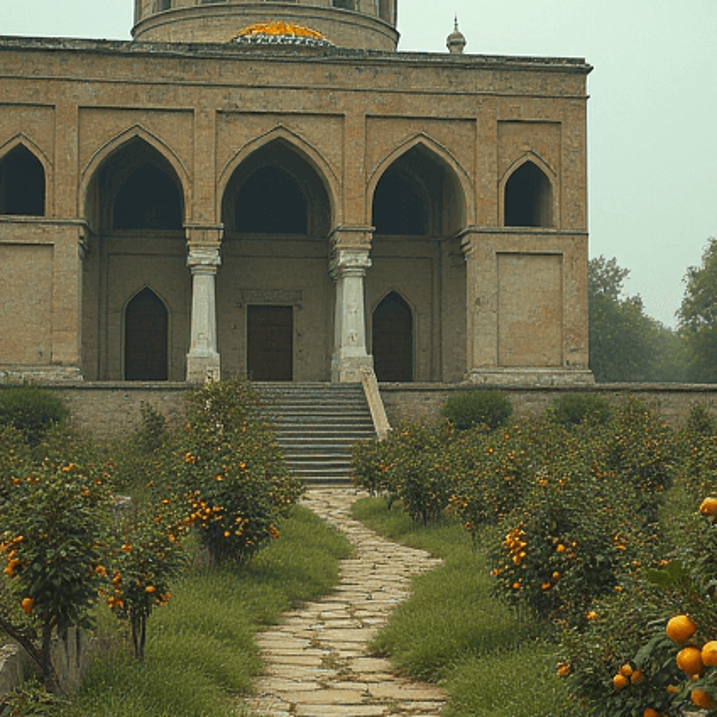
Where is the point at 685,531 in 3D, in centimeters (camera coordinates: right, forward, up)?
(122, 521, -65)

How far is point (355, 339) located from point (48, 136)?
22.7ft

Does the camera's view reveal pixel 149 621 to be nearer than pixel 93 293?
Yes

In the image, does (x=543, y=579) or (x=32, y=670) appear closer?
(x=32, y=670)

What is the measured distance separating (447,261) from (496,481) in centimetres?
1987

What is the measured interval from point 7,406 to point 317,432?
16.3ft

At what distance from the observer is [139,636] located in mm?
6726

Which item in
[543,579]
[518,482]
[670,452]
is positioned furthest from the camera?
[670,452]

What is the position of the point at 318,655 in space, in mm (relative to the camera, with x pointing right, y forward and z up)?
(-229, 8158, -1720)

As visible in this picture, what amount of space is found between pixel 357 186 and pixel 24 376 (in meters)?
7.26

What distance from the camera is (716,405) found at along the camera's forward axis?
2583cm

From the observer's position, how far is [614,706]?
4578 mm

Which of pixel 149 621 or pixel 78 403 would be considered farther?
pixel 78 403

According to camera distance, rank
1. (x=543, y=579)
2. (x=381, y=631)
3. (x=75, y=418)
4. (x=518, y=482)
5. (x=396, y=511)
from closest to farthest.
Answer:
1. (x=543, y=579)
2. (x=381, y=631)
3. (x=518, y=482)
4. (x=396, y=511)
5. (x=75, y=418)

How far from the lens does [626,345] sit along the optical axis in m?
57.6

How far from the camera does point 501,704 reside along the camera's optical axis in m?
5.97

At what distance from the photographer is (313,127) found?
89.4ft

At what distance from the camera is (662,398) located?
84.2 ft

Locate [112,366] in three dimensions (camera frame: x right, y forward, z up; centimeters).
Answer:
(-515, 2966, -16)

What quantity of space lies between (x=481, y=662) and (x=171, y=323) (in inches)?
935

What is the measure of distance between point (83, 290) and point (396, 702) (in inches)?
895

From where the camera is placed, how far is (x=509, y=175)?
27.9 m

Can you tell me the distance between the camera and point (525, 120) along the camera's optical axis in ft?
90.8
